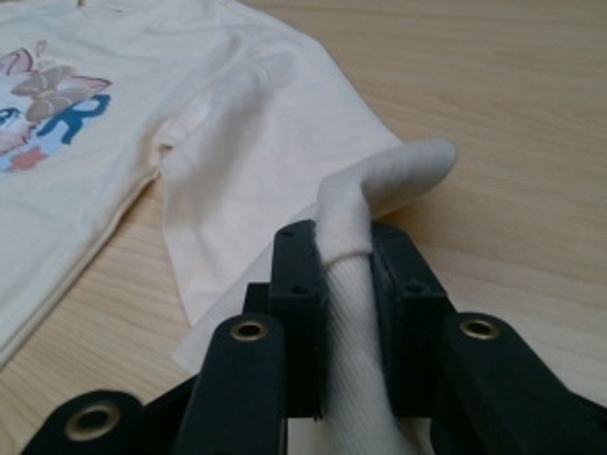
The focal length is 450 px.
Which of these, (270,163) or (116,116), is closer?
(270,163)

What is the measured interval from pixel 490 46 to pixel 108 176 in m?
0.245

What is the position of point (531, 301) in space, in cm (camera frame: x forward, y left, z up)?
(16.3, -8.3, -2.7)

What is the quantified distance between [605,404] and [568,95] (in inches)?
6.75

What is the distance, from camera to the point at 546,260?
6.87 inches

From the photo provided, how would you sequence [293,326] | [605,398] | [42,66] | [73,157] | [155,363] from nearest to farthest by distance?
[293,326]
[605,398]
[155,363]
[73,157]
[42,66]

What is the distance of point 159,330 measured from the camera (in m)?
0.172

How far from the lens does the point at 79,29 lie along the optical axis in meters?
0.376

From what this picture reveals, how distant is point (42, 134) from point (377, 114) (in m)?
0.203

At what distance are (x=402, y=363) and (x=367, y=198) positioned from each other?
0.210ft

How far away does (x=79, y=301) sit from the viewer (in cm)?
18.5

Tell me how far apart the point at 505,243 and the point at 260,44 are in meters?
0.217

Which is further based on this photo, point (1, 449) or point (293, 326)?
point (1, 449)

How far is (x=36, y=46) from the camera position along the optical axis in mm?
363

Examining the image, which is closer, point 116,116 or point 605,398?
point 605,398

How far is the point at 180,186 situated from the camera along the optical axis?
20.7 centimetres

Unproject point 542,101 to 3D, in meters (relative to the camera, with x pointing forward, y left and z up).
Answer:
(0.241, -0.129, 0.068)

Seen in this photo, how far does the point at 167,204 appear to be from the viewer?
20.5 cm

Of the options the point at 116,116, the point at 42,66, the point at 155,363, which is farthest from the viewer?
the point at 42,66

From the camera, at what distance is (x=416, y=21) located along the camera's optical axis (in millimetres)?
320

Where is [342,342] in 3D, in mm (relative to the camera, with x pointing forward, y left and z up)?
(87, -8, -22)

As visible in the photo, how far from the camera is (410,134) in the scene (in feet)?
0.771

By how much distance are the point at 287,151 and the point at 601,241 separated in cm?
14.6
